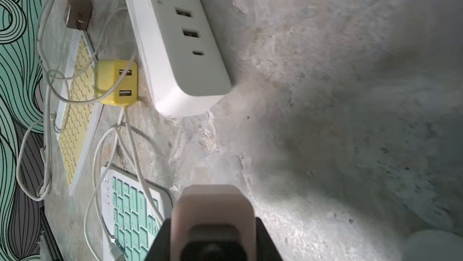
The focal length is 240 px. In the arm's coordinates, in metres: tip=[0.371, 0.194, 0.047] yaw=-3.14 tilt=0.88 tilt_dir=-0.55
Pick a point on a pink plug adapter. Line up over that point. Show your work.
Pink plug adapter: at (211, 209)
Where the gripper would land: (275, 192)
Gap right in the picture ≈ 0.015 m (measured parallel to the ground, though from here the point appears left of the landing spot)
Gap up in the picture ≈ 0.019 m (measured parallel to the ground, though from here the point appears below the landing spot)
Picture right, in the arm's axes = (cos(yaw), sin(yaw)) = (cos(-3.14), sin(-3.14)) = (-1.000, -0.002)
Picture up, in the arm's axes = (-sin(yaw), cos(yaw)) = (0.002, -1.000)
Move = gap right × picture right + gap up × picture up = 0.015 × (-1.000, -0.002) + 0.019 × (0.002, -1.000) = (-0.015, -0.019) m
New position = tip + move = (0.371, 0.194) + (-0.015, -0.019) = (0.356, 0.175) m
Distance to move = √((-0.015)² + (-0.019)²) = 0.024 m
Lined up to begin with (within 0.02 m)? 0.024 ≥ 0.02, so no
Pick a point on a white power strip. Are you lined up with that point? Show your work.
White power strip: at (167, 6)
Where the gripper would land: (275, 192)
Gap right in the picture ≈ -0.049 m
Gap up in the picture ≈ 0.095 m
Picture right, in the arm's axes = (cos(yaw), sin(yaw)) = (cos(-3.14), sin(-3.14)) = (-1.000, -0.002)
Picture up, in the arm's axes = (-sin(yaw), cos(yaw)) = (0.002, -1.000)
Move = gap right × picture right + gap up × picture up = -0.049 × (-1.000, -0.002) + 0.095 × (0.002, -1.000) = (0.049, -0.095) m
New position = tip + move = (0.371, 0.194) + (0.049, -0.095) = (0.420, 0.099) m
Distance to move = √(0.049² + (-0.095)²) = 0.107 m
Lined up (within 0.02 m)? 0.107 ≥ 0.02, so no
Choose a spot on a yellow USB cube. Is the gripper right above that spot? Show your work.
Yellow USB cube: at (116, 82)
Where the gripper would land: (275, 192)
Gap right in the picture ≈ -0.146 m
Gap up in the picture ≈ 0.055 m
Picture right, in the arm's axes = (cos(yaw), sin(yaw)) = (cos(-3.14), sin(-3.14)) = (-1.000, -0.002)
Picture up, in the arm's axes = (-sin(yaw), cos(yaw)) = (0.002, -1.000)
Move = gap right × picture right + gap up × picture up = -0.146 × (-1.000, -0.002) + 0.055 × (0.002, -1.000) = (0.146, -0.055) m
New position = tip + move = (0.371, 0.194) + (0.146, -0.055) = (0.517, 0.139) m
Distance to move = √(0.146² + (-0.055)²) = 0.156 m
Lined up (within 0.02 m)? 0.156 ≥ 0.02, so no
